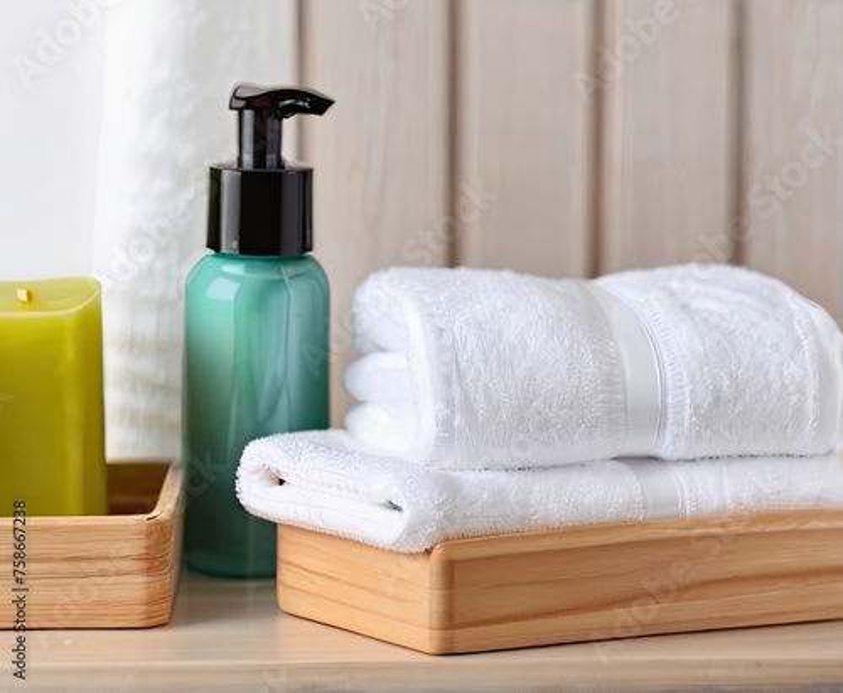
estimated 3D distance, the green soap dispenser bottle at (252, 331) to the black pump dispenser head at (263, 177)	0.06 m
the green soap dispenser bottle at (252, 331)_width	0.05 m
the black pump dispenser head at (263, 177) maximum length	0.06 m
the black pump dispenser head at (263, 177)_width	0.04 m
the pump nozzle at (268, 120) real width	0.03 m
